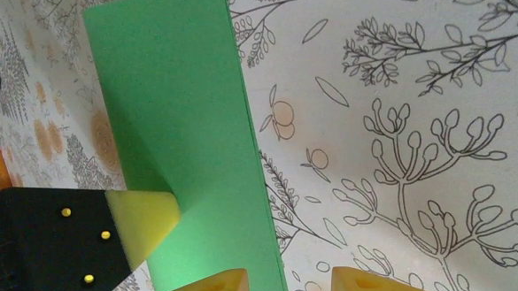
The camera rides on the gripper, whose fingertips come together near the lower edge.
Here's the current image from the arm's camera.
> left or right of the jaws: the paper at (x=177, y=100)
Reply in plain English.
I'm going with left.
> How much does the wrist need to advance for the fingertips to be even with the paper at (x=177, y=100)? Reply in plain English.
Something like 8.5 cm.
> How far do you have to raise or lower the gripper, in its own frame, to point straight at the paper at (x=177, y=100)? Reply in plain English.
Just 2.6 cm up.
